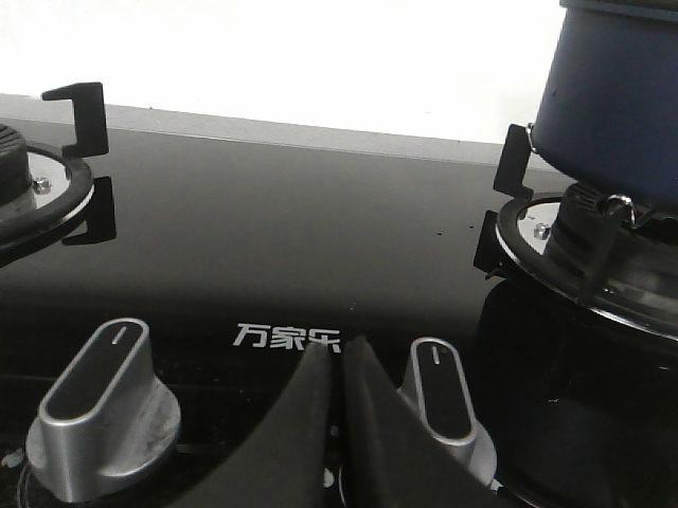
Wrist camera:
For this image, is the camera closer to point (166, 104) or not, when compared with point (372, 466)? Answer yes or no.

no

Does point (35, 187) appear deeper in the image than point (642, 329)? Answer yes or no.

yes

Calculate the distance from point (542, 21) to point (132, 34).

Around 40.2 centimetres, point to point.

